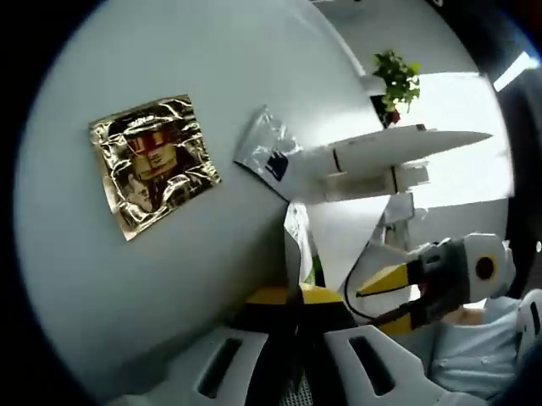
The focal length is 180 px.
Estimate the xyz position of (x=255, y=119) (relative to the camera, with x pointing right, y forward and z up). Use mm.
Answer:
(-26, 125, 68)

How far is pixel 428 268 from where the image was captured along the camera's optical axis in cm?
12.6

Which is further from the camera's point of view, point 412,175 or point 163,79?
point 412,175

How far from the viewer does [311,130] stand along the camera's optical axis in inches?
7.65

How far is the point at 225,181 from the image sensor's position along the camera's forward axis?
103mm

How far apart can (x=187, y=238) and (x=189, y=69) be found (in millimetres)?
110

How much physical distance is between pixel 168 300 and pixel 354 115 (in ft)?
1.60

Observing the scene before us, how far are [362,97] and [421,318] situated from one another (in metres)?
0.79

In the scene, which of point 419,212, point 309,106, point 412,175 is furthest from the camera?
point 419,212

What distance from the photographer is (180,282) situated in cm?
7.4

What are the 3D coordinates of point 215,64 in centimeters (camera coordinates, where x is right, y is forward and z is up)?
(-5.6, 9.5, 11.0)

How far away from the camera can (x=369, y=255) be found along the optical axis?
0.31 metres

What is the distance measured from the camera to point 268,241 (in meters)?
0.13

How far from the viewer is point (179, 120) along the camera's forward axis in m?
0.08

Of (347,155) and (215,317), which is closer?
(215,317)

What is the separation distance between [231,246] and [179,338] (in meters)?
0.07

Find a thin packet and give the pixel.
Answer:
[293,246]

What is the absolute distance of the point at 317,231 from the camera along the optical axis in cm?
18.1
